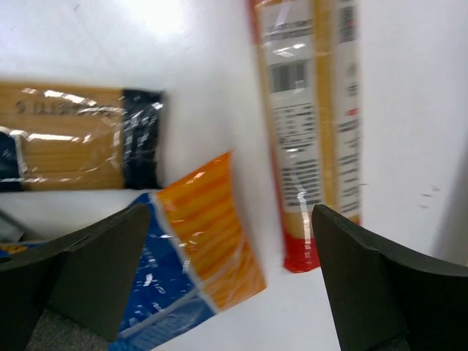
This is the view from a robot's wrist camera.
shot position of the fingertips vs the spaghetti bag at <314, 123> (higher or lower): lower
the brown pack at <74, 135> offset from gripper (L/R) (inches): 4 to the left
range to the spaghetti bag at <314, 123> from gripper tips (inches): 4
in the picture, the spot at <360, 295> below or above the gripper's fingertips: below
